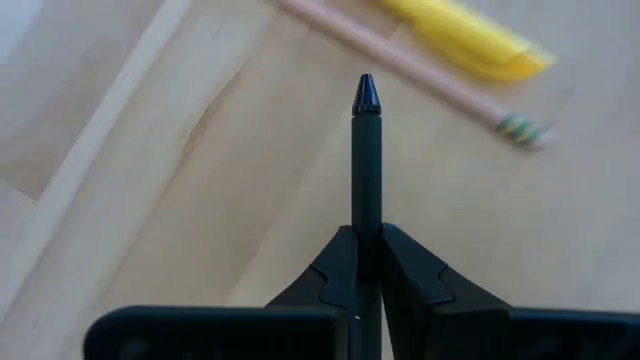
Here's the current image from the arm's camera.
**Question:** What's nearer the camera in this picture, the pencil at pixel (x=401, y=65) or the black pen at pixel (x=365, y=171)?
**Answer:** the black pen

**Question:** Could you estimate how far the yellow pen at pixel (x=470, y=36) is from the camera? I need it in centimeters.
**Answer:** 13.6 centimeters

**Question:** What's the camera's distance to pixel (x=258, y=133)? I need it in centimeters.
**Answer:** 14.1 centimeters

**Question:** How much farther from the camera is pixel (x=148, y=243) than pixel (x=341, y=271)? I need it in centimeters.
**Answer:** 6.9 centimeters

